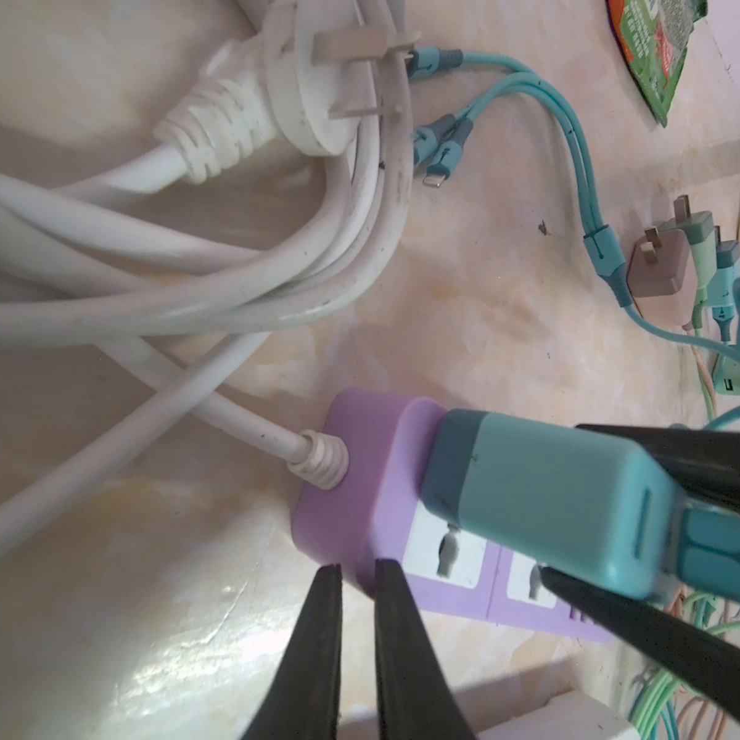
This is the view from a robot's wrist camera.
which way from the teal charger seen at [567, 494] is the gripper in the image, left or right? Format: JSON
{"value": "left"}

Given that the teal charger won't move, must the purple power strip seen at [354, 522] go left or right to reach it? Format: JSON
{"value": "right"}

